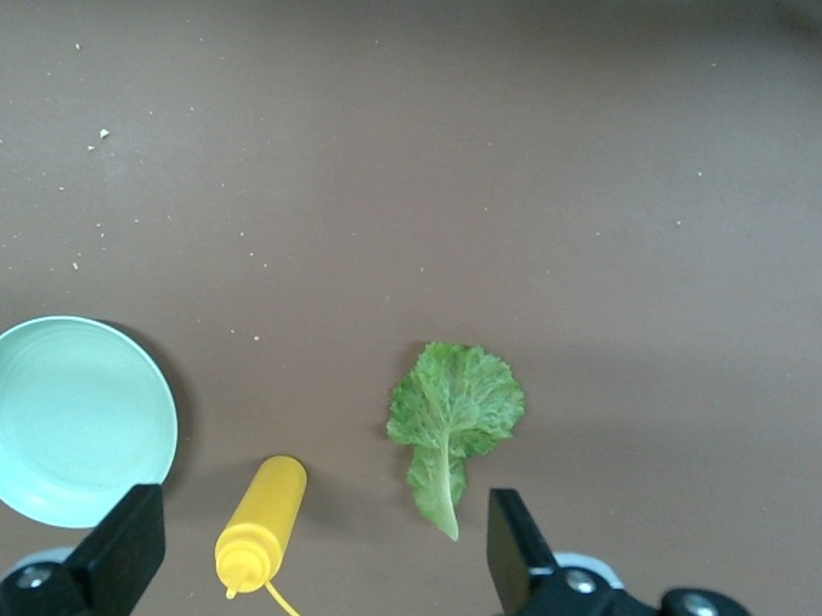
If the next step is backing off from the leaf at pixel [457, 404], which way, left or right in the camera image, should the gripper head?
left

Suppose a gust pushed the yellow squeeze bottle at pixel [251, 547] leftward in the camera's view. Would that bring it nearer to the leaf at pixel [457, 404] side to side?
no

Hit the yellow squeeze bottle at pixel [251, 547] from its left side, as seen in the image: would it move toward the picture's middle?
yes

